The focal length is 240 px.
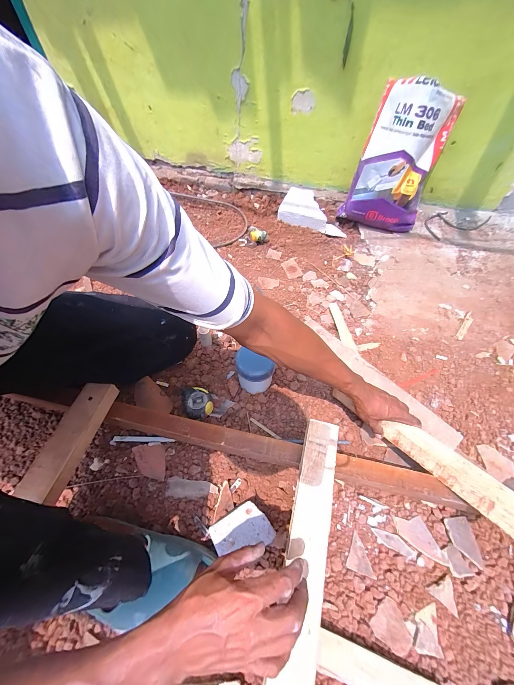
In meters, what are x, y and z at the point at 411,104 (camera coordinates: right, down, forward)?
(0.484, -0.748, 0.766)

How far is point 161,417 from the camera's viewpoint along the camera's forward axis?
49.3 centimetres

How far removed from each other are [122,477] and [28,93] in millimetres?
597

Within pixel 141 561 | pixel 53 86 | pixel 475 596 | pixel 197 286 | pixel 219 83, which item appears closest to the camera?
pixel 53 86

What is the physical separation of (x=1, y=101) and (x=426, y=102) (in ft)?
3.643

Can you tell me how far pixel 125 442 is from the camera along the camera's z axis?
0.560 meters

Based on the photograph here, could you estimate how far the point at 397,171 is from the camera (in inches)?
35.02

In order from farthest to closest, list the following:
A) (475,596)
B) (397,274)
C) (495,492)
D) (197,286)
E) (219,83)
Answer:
1. (219,83)
2. (397,274)
3. (475,596)
4. (495,492)
5. (197,286)

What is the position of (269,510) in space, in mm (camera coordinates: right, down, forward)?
(26, 337, 490)

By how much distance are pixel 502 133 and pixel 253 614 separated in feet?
5.200

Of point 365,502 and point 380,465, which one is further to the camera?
point 365,502

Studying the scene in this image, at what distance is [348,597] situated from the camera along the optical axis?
423mm

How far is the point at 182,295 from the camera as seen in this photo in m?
0.239

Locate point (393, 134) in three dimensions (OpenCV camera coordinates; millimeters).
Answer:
(482, -736, 864)

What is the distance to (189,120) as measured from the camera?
1.202m

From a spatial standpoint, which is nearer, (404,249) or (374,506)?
(374,506)

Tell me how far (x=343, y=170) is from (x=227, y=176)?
1.999 ft

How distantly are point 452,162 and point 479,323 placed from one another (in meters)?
0.739

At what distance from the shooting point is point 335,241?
3.541 feet

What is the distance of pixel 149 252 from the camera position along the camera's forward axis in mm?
205

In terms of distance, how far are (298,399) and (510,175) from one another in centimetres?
133.6

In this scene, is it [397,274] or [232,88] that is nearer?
[397,274]

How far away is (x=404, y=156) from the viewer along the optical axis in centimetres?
87.8
